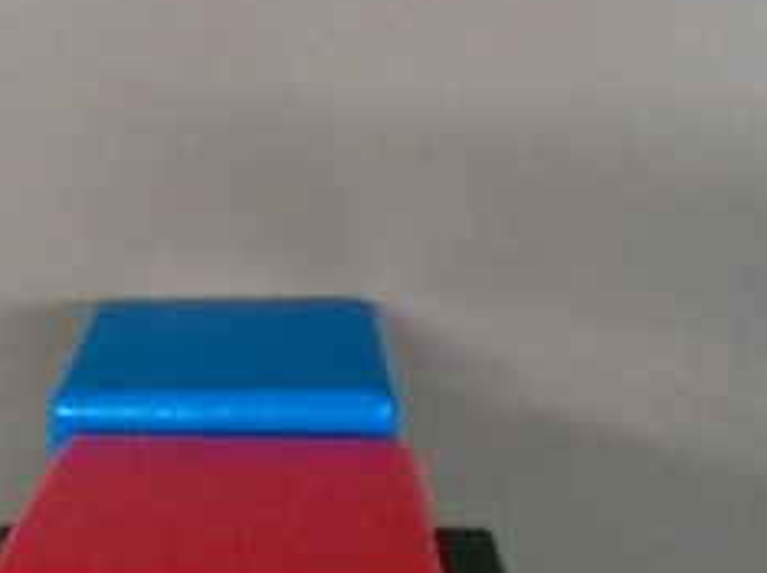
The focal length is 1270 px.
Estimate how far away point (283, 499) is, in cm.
15.2
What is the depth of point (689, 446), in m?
0.227
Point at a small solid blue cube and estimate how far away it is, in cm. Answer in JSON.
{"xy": [165, 365], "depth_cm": 18.6}
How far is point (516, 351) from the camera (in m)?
0.223
